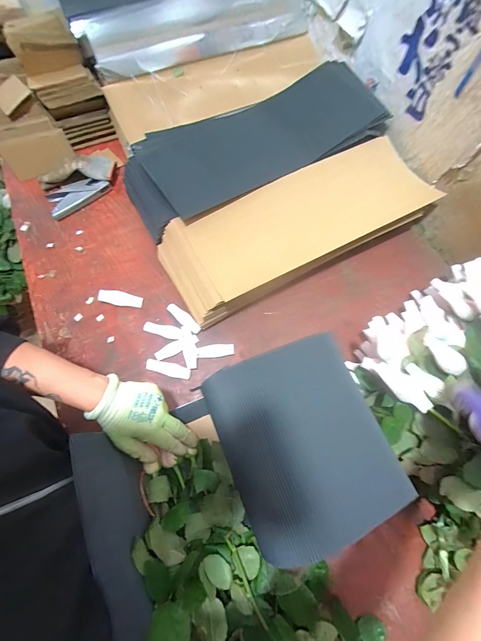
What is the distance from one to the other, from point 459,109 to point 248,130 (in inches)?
17.45

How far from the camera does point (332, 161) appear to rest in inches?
24.86

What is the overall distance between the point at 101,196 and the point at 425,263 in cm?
82.6

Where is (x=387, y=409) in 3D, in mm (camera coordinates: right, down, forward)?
(223, 135, 423)

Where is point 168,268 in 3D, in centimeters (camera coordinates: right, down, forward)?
(-15.5, -11.2, 60.3)

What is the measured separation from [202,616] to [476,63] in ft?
3.183

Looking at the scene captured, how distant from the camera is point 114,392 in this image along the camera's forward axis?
38.6cm

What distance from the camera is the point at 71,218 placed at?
2.222 ft

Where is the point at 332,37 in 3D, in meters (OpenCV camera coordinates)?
(0.244, -0.756, 0.743)

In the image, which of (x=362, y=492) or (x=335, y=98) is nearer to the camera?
(x=362, y=492)

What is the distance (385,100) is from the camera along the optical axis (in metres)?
0.687

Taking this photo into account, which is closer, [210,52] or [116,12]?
[116,12]

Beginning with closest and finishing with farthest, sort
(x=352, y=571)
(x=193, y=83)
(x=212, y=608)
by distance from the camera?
(x=212, y=608) < (x=352, y=571) < (x=193, y=83)

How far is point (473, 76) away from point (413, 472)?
70.1cm

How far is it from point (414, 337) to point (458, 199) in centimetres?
41.2

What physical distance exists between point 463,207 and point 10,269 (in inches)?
54.40

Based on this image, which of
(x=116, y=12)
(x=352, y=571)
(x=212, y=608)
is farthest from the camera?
(x=116, y=12)

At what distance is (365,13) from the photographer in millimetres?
634

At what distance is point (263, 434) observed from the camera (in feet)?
1.058

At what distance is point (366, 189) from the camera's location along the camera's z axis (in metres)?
0.595

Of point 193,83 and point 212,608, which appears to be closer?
point 212,608

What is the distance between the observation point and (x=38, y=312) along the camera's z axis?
0.614m

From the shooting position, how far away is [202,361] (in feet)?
1.870
